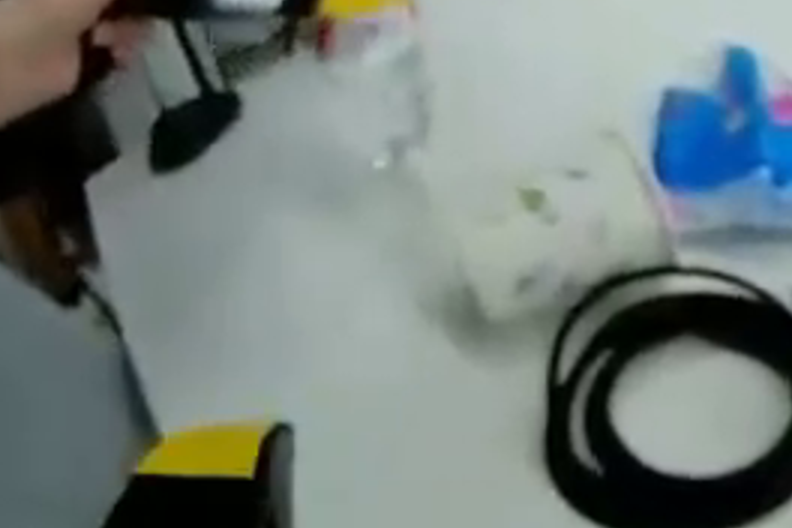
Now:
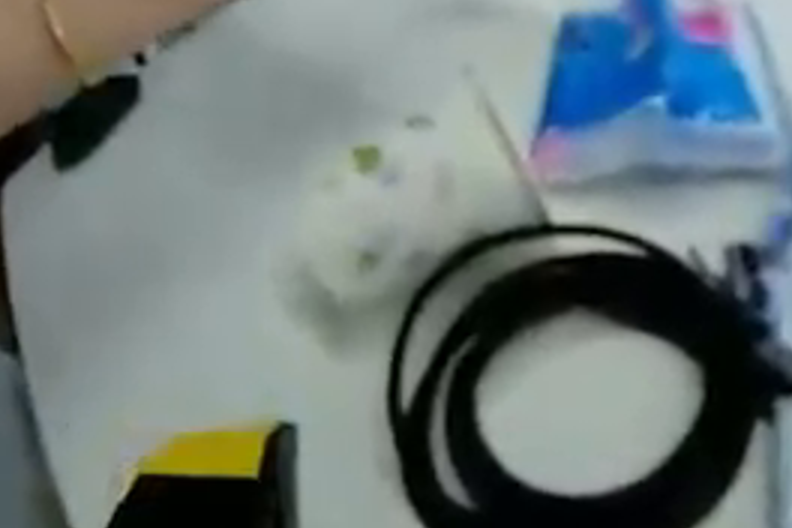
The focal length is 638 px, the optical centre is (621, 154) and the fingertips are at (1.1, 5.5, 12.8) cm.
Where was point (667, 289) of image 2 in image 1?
[767, 322]
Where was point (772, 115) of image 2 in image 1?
out of view
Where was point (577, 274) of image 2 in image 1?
[692, 307]
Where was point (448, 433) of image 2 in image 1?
[587, 427]
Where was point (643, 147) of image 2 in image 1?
[742, 209]
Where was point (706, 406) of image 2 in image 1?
out of view
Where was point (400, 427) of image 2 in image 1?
[551, 421]
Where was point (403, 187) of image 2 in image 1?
[562, 227]
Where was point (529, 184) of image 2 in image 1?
[667, 234]
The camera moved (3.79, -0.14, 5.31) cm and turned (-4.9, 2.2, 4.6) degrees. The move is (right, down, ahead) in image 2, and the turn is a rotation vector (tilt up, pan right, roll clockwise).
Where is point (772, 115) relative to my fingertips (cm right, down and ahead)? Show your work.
Same point in image 1: out of view, so can't triangulate
Depth by eye ≈ 26.5 cm
Right of the camera ≈ 6.4 cm
Down from the camera ≈ -1.7 cm
From the fingertips = (right, down, depth) - fingertips = (6.4, -1.7, 26.5) - (1.1, 5.5, 12.8) = (5.3, -7.2, 13.7) cm
Between the fingers? no
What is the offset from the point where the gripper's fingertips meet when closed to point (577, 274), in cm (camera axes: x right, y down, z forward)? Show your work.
Same point in image 1: (692, 307)
Lens distortion: small
With the camera's turn undone = (692, 307) rotated by (4.9, -2.2, -4.6) degrees = (676, 245)
Shift in x = 676 - 577 = 99 px
Pixels from centre = 676 - 621 = 55 px
Depth = (focal length · move right - pixels from centre · move ahead) / shift = (638 · 3.79 - 55 · 5.31) / 99 = (2418.02 - 292.05) / 99 = 2125.97 / 99 = 21.5 cm
Right of the camera = (x - centre x) · depth / focal length = (577 - 621) · 21.5 / 638 = -1.5 cm
Down from the camera = (y - centre y) · depth / focal length = (274 - 154) · 21.5 / 638 = 4.0 cm
From the fingertips = (right, down, depth) - fingertips = (-1.5, 4.0, 21.5) - (1.1, 5.5, 12.8) = (-2.6, -1.5, 8.7) cm
Between the fingers? no
